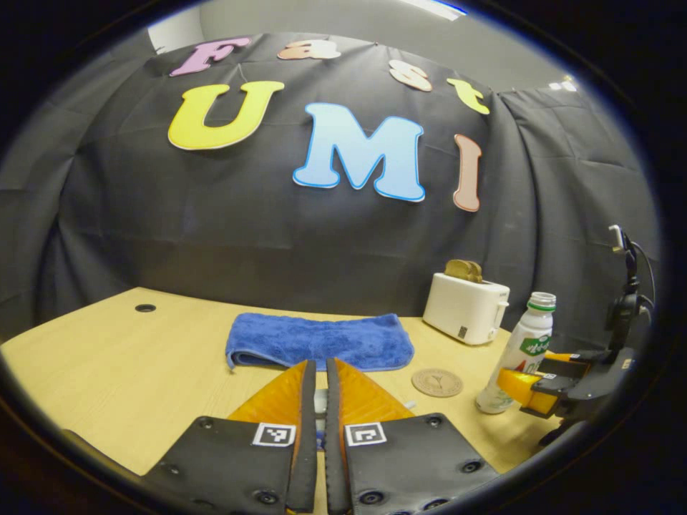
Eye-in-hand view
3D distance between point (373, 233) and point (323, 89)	56.5 cm.
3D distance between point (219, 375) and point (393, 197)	61.5 cm.
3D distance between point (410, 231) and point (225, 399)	62.3 cm.
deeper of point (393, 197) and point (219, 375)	Point (393, 197).
